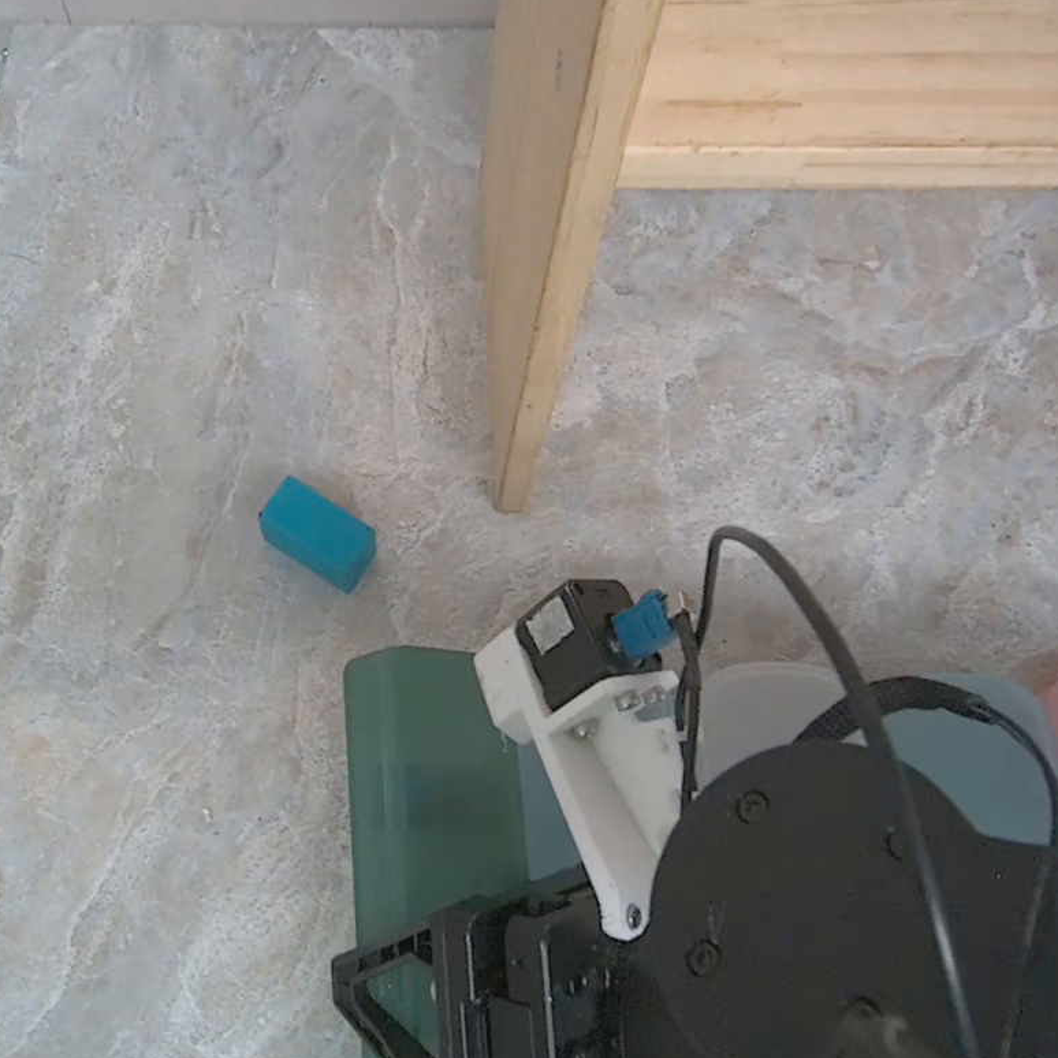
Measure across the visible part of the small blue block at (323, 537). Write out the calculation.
Physical size ≈ 5.3 cm
Edges: (269, 502), (368, 566)
Size in the image = √((368 - 269)² + (566 - 502)²) = 118 px
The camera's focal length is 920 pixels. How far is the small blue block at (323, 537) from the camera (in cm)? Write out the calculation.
Depth = focal length · physical size / size in the image = 920 · 5.3 / 118 = 41.3 cm
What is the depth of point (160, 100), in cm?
54.2
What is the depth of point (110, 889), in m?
0.379
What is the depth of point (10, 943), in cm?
37.1
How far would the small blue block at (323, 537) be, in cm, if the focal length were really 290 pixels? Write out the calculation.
Depth = focal length · physical size / size in the image = 290 · 5.3 / 118 = 13.0 cm
